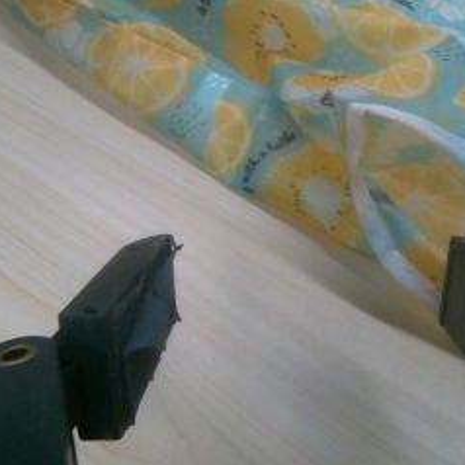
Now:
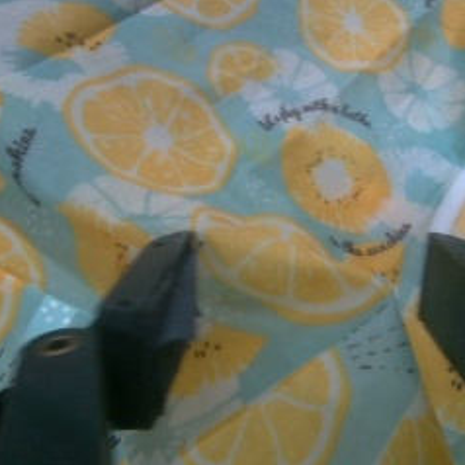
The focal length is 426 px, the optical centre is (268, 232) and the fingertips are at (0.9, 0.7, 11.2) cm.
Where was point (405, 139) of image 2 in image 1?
[438, 21]
